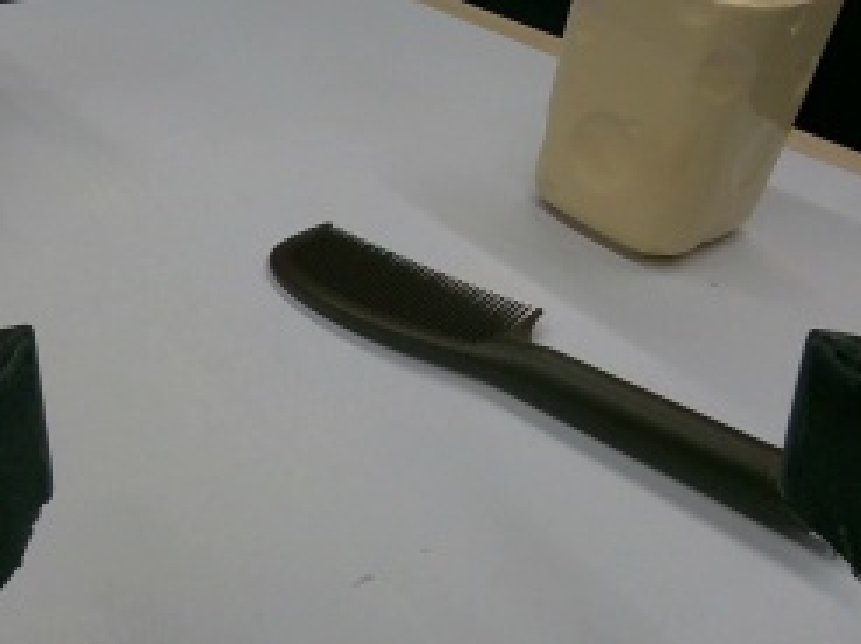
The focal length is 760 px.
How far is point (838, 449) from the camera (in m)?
0.079
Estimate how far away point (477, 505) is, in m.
0.217
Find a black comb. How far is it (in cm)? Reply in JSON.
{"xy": [390, 299], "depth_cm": 28.2}
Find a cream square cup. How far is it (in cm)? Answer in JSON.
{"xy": [698, 22], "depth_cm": 26.7}
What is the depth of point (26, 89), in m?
0.440
